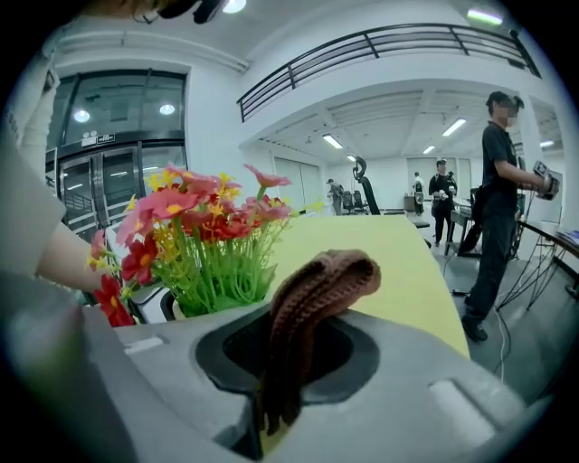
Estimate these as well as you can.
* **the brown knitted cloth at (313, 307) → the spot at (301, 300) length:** 0.9 centimeters.
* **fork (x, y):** No fork visible.
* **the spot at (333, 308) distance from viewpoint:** 8.2 centimeters.
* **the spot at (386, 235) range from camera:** 44.2 centimeters.
